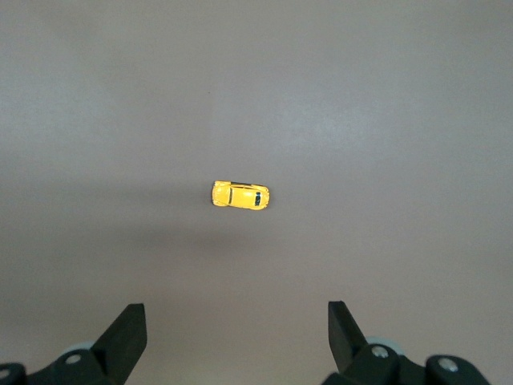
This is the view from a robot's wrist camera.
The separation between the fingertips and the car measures 39.2 centimetres.
